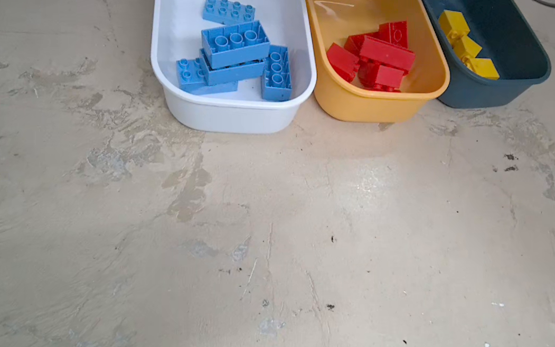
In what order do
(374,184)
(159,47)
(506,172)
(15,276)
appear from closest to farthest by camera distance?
(15,276) < (159,47) < (374,184) < (506,172)

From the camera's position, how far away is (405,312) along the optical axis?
34.2cm

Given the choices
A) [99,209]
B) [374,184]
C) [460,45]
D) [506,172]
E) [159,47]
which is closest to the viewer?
[99,209]

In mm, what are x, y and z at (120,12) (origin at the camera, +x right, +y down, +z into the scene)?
(-189, -180, 454)

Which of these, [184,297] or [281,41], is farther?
[281,41]

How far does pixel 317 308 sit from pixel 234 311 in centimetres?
7.7

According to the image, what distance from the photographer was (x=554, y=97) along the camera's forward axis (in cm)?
55.3

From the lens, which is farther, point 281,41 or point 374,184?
point 281,41

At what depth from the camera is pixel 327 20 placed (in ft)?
1.69

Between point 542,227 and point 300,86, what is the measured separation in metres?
0.34

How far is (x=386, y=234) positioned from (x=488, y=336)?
142 mm

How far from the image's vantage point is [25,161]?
13.55 inches

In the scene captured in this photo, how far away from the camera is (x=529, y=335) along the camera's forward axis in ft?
1.17

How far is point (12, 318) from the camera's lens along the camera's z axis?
282mm

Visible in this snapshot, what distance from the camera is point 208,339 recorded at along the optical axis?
29.9 cm

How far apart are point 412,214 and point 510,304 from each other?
139mm

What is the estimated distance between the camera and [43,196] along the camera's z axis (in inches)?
13.07

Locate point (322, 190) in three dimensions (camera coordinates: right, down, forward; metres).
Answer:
(0.050, 0.019, 0.391)

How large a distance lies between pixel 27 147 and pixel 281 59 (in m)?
0.28

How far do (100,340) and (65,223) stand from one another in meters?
0.10

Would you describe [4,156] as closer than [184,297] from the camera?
No

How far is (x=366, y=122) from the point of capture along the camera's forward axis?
0.44m

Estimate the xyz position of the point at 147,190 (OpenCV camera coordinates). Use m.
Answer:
(-0.127, 0.017, 0.353)
